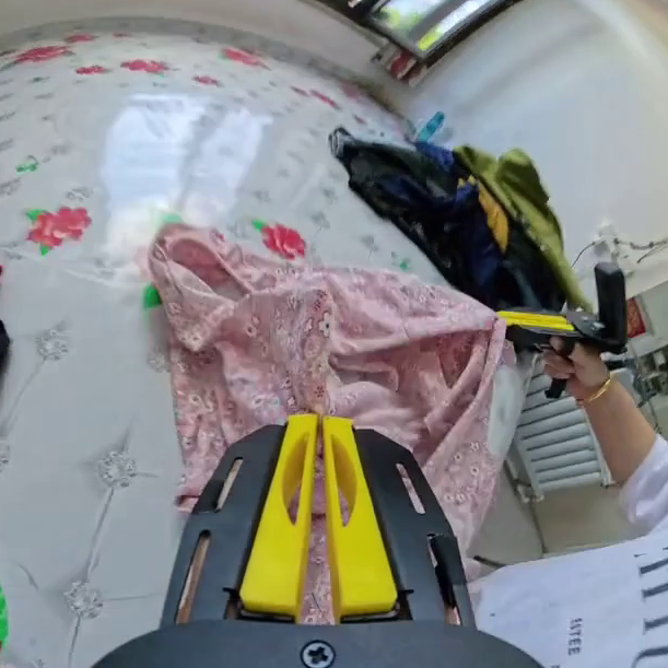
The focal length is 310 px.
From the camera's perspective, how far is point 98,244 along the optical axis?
375 mm

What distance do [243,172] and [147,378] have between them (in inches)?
21.17

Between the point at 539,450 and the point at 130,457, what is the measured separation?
271.0 cm

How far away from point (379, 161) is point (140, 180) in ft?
2.625

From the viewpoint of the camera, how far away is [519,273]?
97.2cm

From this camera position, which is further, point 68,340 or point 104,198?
point 104,198

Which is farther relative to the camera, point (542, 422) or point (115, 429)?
point (542, 422)

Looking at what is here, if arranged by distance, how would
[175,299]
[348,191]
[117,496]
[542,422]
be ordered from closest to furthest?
1. [117,496]
2. [175,299]
3. [348,191]
4. [542,422]

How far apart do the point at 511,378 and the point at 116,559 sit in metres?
1.165

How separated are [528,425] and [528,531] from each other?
109.2 cm

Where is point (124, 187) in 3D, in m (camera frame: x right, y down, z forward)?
(-0.358, -0.285, 0.454)

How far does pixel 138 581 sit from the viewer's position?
20.3cm

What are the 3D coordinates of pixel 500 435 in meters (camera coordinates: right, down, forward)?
(0.469, 0.259, 0.753)

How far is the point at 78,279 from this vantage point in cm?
33.1

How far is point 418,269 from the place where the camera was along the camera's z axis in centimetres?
89.6

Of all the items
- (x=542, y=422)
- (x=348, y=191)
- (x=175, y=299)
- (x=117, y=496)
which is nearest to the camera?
(x=117, y=496)

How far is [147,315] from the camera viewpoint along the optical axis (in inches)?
14.38

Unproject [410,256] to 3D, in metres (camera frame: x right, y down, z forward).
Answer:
(0.224, -0.237, 0.907)

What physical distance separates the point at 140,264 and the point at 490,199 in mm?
1066

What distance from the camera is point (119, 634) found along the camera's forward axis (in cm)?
15.7

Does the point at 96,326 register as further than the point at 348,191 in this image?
No

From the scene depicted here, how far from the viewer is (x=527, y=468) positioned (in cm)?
211.1

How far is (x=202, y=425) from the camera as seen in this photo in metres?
0.319
